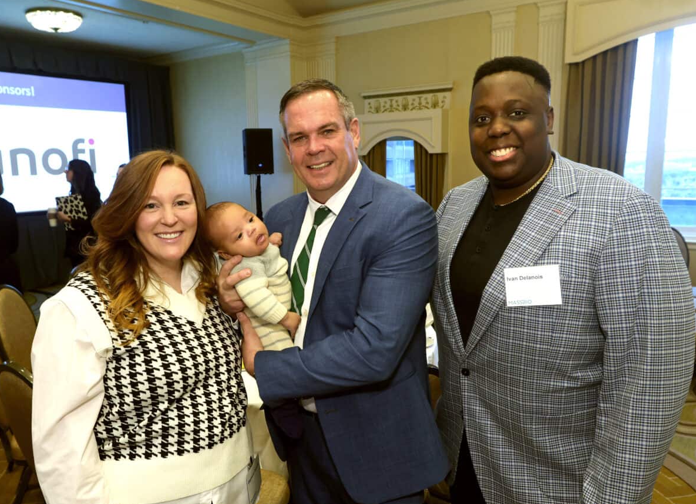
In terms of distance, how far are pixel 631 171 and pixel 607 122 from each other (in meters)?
0.67

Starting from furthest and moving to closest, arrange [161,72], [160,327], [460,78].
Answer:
[161,72], [460,78], [160,327]

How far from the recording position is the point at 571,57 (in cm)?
516

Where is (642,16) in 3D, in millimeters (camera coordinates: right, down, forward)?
(2856, -2281, 4784)

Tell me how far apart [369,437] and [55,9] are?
6652 mm

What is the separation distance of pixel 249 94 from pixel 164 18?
1.87 metres

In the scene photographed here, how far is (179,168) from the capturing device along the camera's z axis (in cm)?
135

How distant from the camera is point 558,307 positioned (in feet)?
4.05

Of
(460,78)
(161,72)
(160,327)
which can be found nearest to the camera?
(160,327)

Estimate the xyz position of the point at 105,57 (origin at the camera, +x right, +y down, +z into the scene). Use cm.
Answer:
(-388, -311, 791)

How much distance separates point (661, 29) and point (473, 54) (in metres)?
1.90

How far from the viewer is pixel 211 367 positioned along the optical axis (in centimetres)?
130

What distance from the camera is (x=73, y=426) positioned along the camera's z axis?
1.14 meters

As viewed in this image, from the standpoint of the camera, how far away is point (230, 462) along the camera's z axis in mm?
1341

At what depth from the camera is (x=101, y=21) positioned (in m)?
6.50

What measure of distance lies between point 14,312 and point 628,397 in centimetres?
270

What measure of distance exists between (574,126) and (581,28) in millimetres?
975

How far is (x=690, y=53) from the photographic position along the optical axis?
494 centimetres

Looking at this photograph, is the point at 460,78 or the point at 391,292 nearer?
the point at 391,292

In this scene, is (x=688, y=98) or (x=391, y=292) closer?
(x=391, y=292)

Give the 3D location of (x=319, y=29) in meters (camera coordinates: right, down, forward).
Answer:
(-0.41, -3.15, 7.01)

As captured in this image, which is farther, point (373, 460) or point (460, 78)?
point (460, 78)

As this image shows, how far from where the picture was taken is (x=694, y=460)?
9.81 feet
